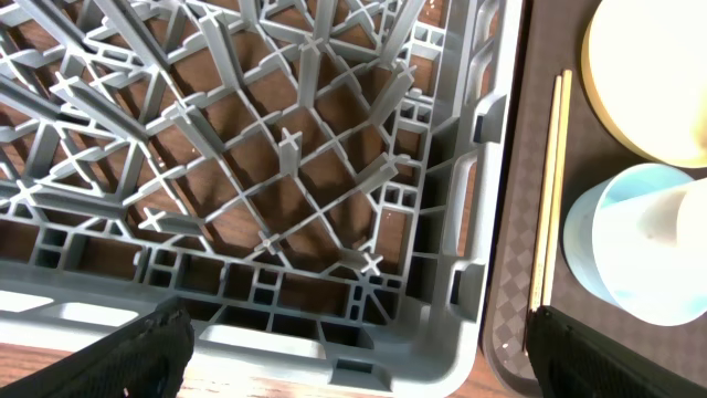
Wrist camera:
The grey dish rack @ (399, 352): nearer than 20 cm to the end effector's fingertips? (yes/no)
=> yes
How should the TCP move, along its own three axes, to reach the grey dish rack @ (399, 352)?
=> 2.5 cm right, then 9.6 cm down, then 7.5 cm forward
